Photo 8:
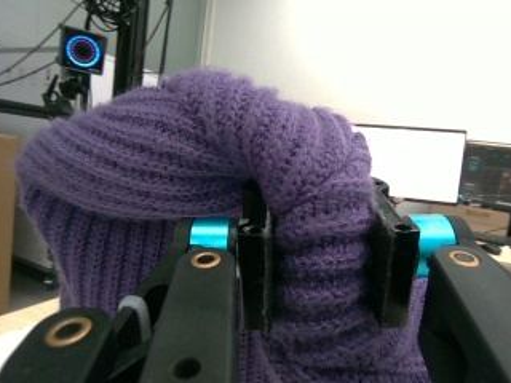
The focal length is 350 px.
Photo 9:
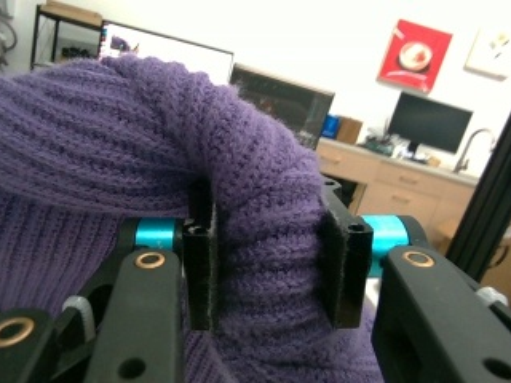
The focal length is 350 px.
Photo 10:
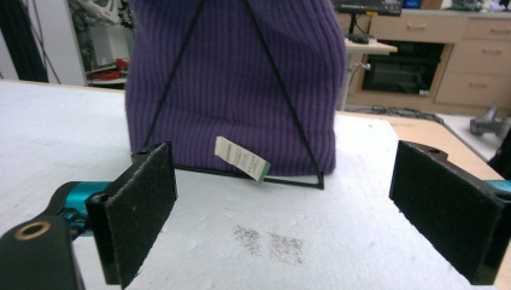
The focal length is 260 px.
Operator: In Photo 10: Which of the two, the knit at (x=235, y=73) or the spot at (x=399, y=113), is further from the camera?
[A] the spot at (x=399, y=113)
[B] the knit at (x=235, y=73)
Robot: [A] the spot at (x=399, y=113)
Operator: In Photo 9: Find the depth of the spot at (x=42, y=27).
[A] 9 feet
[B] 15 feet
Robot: [A] 9 feet
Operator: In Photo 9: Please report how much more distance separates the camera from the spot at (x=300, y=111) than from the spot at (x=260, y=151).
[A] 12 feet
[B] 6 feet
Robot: [B] 6 feet
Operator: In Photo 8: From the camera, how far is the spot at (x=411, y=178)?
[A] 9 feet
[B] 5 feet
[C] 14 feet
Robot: [B] 5 feet
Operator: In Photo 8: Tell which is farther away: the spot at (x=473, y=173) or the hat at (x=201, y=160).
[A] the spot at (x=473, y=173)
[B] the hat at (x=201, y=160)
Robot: [A] the spot at (x=473, y=173)
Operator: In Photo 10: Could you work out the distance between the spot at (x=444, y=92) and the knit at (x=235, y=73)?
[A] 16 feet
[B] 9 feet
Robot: [B] 9 feet
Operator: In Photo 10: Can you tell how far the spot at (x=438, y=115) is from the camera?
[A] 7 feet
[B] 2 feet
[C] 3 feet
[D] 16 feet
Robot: [A] 7 feet
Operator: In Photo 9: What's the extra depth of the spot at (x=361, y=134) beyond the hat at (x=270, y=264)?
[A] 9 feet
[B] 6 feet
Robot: [A] 9 feet
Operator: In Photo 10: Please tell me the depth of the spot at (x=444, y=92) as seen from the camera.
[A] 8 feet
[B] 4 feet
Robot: [A] 8 feet
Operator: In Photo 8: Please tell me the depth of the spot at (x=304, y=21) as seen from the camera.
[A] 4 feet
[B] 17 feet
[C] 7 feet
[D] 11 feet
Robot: [D] 11 feet
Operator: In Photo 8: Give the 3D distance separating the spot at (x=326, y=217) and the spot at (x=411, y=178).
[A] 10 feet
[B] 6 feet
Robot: [B] 6 feet
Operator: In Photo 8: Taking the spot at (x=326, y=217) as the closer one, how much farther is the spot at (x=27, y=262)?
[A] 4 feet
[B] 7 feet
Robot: [B] 7 feet
